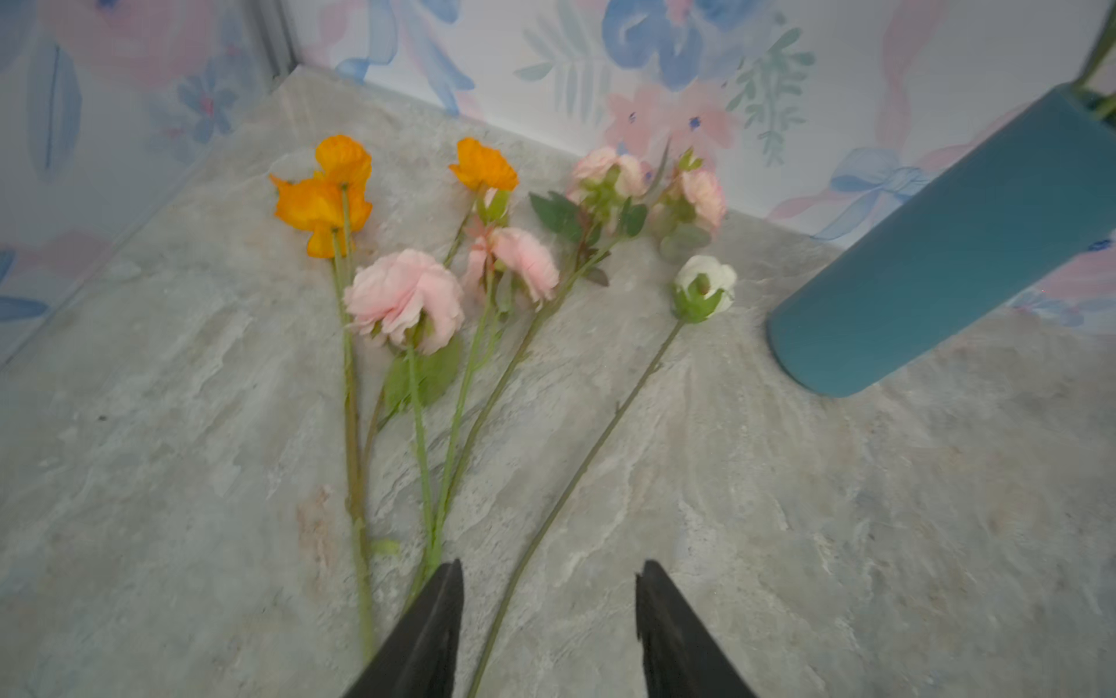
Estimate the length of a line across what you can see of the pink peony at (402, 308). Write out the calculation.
Actual size ≈ 5.9 cm
Edge pixels: (392, 341), (422, 252)
Size in pixels = √((422 − 392)² + (341 − 252)²) = 94 px
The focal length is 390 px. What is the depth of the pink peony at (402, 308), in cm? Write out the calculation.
Distance from the camera = focal length × actual size / size in pixels = 390 × 5.9 / 94 = 24.5 cm
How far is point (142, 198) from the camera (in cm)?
34.1
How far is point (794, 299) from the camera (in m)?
0.35
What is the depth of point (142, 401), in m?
0.24
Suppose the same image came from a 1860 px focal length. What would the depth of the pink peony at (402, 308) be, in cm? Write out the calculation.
Distance from the camera = focal length × actual size / size in pixels = 1860 × 5.9 / 94 = 116.7 cm
